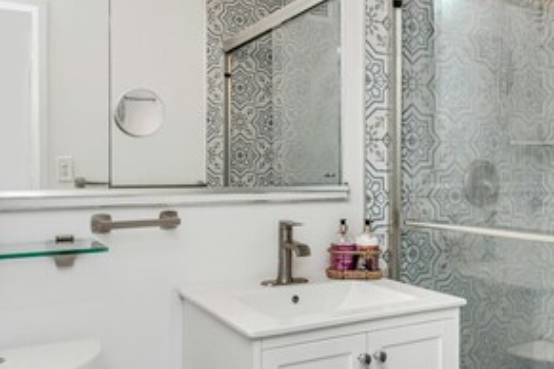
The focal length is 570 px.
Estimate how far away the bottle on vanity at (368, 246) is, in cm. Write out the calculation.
Edge pixels: (365, 218), (370, 273)
Real span ≈ 16.6 cm
Span in pixels = √((370 - 365)² + (273 - 218)²) = 55 px
Depth = focal length · real span / span in pixels = 570 · 16.6 / 55 = 172.0 cm
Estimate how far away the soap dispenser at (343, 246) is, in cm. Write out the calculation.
Edge pixels: (345, 218), (339, 272)
Real span ≈ 16.5 cm
Span in pixels = √((345 - 339)² + (272 - 218)²) = 54 px
Depth = focal length · real span / span in pixels = 570 · 16.5 / 54 = 174.2 cm
